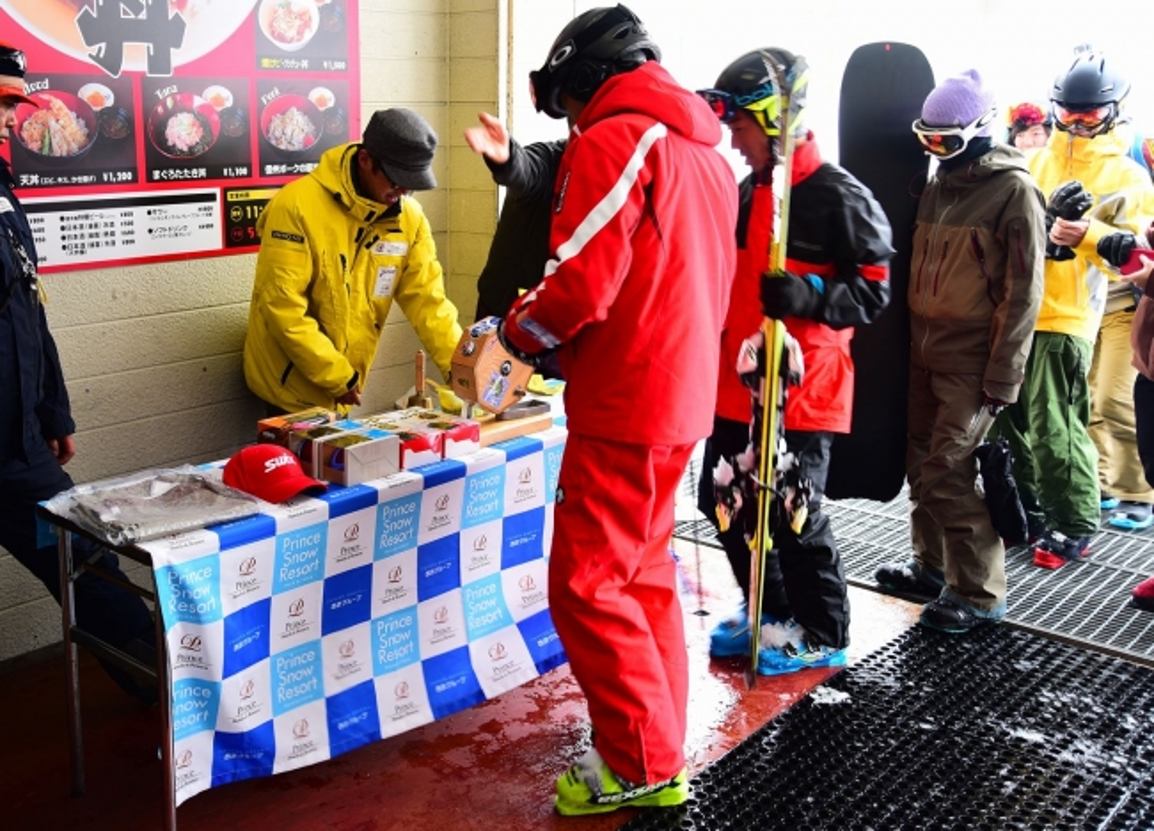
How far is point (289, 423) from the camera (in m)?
3.137
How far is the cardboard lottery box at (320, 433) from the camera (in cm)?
303.0
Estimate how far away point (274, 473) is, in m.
2.869
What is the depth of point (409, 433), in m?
3.139
